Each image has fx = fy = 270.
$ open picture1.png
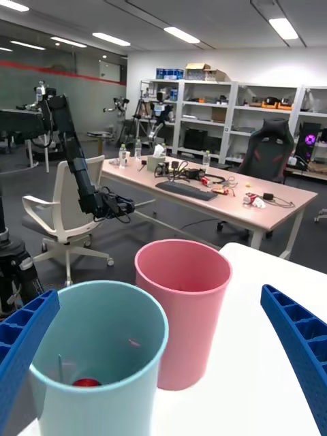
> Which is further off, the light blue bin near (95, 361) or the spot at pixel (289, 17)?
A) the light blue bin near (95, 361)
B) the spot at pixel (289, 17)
B
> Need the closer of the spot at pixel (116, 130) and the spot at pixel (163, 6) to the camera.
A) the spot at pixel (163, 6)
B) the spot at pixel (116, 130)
A
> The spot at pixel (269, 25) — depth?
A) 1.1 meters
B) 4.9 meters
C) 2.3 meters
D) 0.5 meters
B
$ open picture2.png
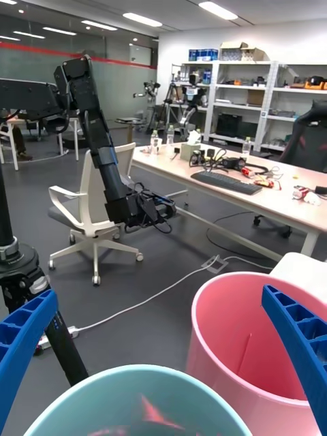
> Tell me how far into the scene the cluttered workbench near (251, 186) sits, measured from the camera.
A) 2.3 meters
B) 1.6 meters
B
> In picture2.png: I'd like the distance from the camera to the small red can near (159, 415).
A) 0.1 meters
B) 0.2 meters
B
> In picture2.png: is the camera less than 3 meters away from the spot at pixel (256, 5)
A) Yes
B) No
B
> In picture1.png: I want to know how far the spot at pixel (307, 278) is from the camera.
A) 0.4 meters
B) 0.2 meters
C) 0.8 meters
C
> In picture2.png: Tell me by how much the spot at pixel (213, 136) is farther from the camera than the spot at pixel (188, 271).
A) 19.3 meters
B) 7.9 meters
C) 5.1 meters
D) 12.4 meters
C
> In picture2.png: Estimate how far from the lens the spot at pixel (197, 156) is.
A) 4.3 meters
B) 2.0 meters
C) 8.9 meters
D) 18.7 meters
B
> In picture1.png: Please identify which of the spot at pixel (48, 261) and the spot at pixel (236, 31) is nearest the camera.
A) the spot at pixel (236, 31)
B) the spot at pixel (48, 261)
B
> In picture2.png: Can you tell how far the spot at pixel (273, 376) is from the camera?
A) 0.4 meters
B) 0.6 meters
A
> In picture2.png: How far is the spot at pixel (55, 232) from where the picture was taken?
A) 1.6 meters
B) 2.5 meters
B
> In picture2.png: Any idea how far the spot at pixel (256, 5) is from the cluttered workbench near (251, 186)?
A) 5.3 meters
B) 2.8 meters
A
